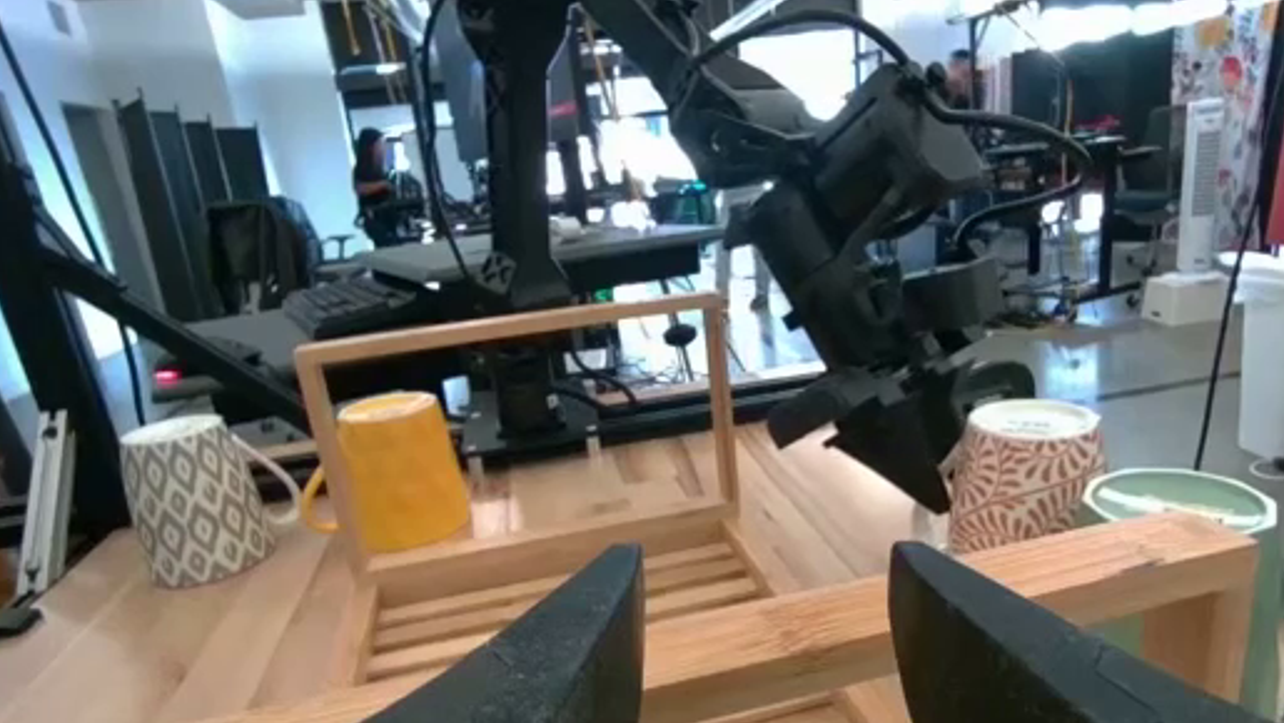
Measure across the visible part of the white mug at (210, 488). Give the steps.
True size: about 11.5 cm
Endpoints: (189, 418), (236, 573)
Size in the image = sqrt((236 - 189)^2 + (573 - 418)^2) = 162 px
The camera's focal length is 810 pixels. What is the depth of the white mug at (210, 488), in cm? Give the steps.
Distance = focal length * true size / size in the image = 810 * 11.5 / 162 = 57.5 cm
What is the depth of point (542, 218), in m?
0.68
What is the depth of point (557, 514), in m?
0.61
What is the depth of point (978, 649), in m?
0.08
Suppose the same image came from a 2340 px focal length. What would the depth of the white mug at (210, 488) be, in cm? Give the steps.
Distance = focal length * true size / size in the image = 2340 * 11.5 / 162 = 166.1 cm
